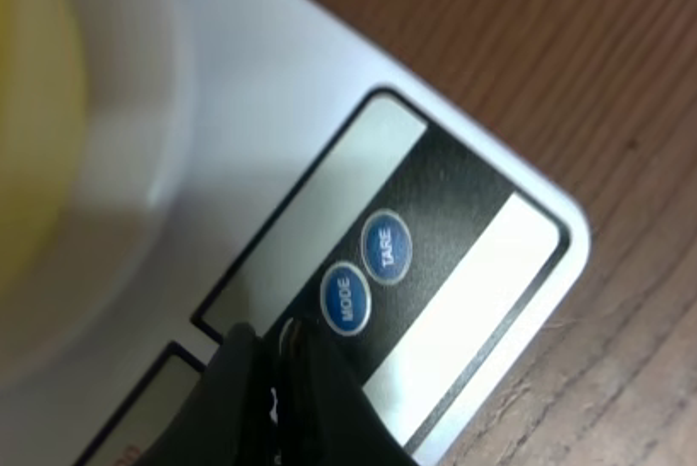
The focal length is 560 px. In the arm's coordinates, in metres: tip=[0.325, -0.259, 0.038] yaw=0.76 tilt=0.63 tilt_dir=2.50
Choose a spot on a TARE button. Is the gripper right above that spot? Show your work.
TARE button: pixel (346, 291)
Spot straight below the gripper: (289, 335)
Offset right in the picture ~ 0.012 m
Offset up in the picture ~ 0.009 m
Picture right, in the arm's axes = (cos(yaw), sin(yaw)) = (cos(0.76), sin(0.76)) = (0.725, 0.689)
Picture up, in the arm's axes = (-sin(yaw), cos(yaw)) = (-0.689, 0.725)
Move = offset right * picture right + offset up * picture up = 0.012 * (0.725, 0.689) + 0.009 * (-0.689, 0.725) = (0.002, 0.015) m
New position = tip + move = (0.325, -0.259) + (0.002, 0.015) = (0.327, -0.244) m
Length of the move = sqrt(0.002**2 + 0.015**2) = 0.015 m
Lined up (within 0.02 m)? 0.015 < 0.02, so yes
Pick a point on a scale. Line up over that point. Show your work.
Scale: pixel (297, 192)
Spot straight below the gripper: (289, 335)
Offset right in the picture ~ 0.001 m
Offset up in the picture ~ 0.030 m
Picture right, in the arm's axes = (cos(yaw), sin(yaw)) = (cos(0.76), sin(0.76)) = (0.725, 0.689)
Picture up, in the arm's axes = (-sin(yaw), cos(yaw)) = (-0.689, 0.725)
Move = offset right * picture right + offset up * picture up = 0.001 * (0.725, 0.689) + 0.030 * (-0.689, 0.725) = (-0.020, 0.022) m
New position = tip + move = (0.325, -0.259) + (-0.020, 0.022) = (0.305, -0.237) m
Length of the move = sqrt((-0.020)**2 + 0.022**2) = 0.030 m
Lined up to begin with (within 0.02 m)? 0.030 >= 0.02, so no
